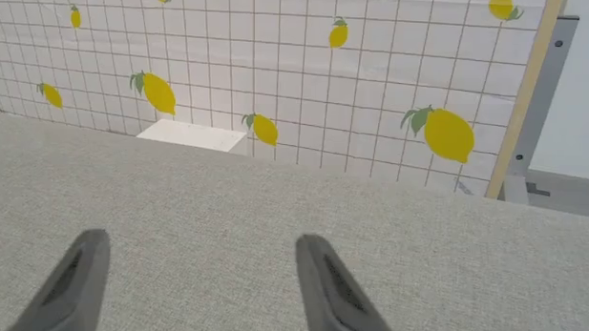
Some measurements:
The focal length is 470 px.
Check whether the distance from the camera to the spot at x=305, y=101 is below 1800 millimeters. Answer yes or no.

yes

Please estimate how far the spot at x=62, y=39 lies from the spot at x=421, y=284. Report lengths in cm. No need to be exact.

approx 94 centimeters

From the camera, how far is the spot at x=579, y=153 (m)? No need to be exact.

The spot at x=579, y=153 sits about 0.93 meters away.

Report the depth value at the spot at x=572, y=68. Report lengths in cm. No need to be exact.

Its depth is about 88 centimeters.

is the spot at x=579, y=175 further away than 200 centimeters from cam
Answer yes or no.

no

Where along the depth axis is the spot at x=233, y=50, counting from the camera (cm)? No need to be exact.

I'd say 85 centimeters.

